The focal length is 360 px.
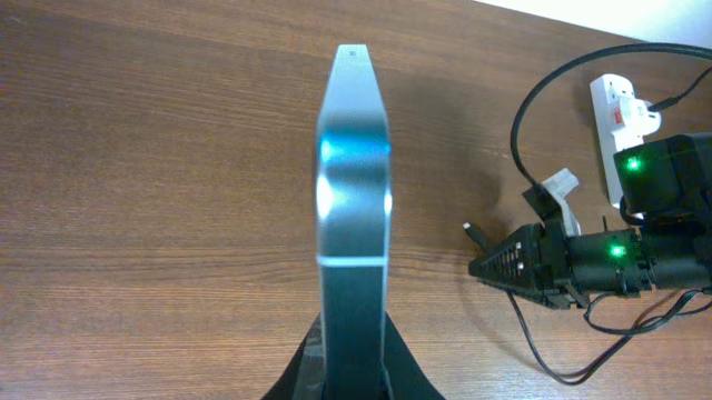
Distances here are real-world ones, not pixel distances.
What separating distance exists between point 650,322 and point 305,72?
1.863 ft

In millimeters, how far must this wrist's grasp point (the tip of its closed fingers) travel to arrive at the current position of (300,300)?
295

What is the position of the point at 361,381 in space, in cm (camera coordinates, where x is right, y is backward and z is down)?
(0.1, -6.6, 3.3)

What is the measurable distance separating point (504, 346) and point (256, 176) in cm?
34.8

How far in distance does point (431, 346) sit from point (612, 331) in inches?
10.23

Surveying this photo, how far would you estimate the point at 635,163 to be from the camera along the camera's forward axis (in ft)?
0.956

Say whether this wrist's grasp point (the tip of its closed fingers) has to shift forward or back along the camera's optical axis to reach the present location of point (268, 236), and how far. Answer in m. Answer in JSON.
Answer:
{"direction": "forward", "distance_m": 0.288}

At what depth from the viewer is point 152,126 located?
1.247 feet

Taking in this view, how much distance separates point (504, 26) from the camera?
0.553m

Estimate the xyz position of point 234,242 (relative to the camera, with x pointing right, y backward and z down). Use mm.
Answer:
(-127, -373, 44)

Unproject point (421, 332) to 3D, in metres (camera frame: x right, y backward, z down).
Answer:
(0.071, -0.401, 0.147)

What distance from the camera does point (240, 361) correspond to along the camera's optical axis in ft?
1.141

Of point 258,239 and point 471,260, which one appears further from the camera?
point 471,260

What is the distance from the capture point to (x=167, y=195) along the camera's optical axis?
36.7cm

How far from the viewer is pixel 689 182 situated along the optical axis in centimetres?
26.4

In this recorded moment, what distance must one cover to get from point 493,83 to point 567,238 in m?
0.270

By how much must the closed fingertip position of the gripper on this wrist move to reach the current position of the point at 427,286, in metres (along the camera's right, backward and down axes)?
(0.083, -0.321, 0.065)

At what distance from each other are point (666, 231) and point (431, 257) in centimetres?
21.8

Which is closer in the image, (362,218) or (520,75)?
(362,218)

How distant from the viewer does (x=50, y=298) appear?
1.050 ft

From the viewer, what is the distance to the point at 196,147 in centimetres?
38.7

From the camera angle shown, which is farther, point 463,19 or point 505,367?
point 463,19

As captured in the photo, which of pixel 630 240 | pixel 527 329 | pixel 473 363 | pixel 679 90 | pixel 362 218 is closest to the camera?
pixel 362 218

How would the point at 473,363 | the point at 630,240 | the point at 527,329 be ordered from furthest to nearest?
the point at 527,329
the point at 473,363
the point at 630,240

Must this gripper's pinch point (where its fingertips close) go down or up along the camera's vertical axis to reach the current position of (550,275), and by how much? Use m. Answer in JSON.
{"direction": "down", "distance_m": 0.035}

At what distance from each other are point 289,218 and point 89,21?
1.003 ft

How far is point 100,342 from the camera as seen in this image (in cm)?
32.2
